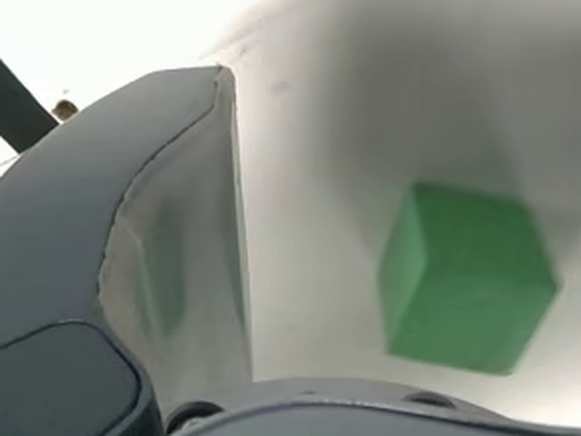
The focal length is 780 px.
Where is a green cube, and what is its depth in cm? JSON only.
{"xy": [464, 268], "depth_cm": 22.2}
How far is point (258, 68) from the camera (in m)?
0.232
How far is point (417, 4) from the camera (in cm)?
21.6
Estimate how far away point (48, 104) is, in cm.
24.5
